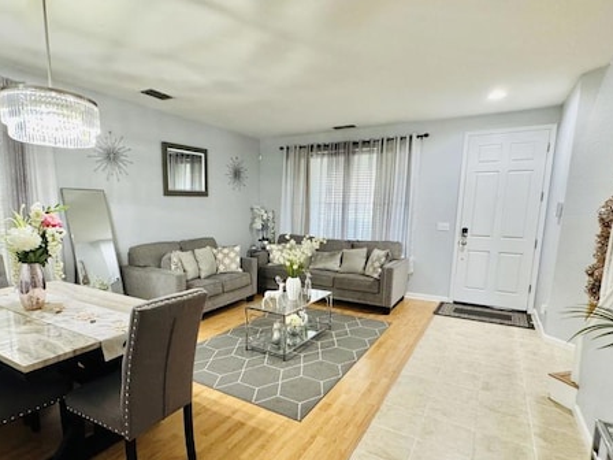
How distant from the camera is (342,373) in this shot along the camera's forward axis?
9.37 feet

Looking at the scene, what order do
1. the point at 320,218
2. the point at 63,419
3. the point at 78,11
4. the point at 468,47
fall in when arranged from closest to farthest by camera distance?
the point at 63,419 → the point at 78,11 → the point at 468,47 → the point at 320,218

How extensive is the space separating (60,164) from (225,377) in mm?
2631

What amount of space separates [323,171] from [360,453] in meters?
4.32

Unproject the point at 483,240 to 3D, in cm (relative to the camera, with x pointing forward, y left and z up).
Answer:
(491, -223, -17)

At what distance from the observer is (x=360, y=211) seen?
18.1ft

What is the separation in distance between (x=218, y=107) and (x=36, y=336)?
3356 millimetres

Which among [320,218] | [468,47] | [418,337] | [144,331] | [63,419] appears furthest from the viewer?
[320,218]

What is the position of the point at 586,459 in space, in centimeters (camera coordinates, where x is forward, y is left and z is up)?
(201, -150, -125)

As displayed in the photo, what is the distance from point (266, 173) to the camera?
6314 mm

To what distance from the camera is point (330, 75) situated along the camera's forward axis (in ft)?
11.0

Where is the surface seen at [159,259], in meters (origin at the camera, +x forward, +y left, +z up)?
(4.25, 1.81, -0.37)

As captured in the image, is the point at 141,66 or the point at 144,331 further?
the point at 141,66

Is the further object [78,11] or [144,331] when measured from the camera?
[78,11]

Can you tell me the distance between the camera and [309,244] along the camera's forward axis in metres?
3.44

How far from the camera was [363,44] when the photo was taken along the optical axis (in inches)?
108

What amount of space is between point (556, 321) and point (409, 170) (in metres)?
2.48

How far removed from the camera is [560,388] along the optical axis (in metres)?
2.58

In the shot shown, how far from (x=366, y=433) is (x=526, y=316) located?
10.8 feet

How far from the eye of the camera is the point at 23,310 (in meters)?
1.93

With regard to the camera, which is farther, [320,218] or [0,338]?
[320,218]

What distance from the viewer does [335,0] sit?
2.18 meters

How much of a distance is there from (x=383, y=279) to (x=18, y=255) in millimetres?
3660
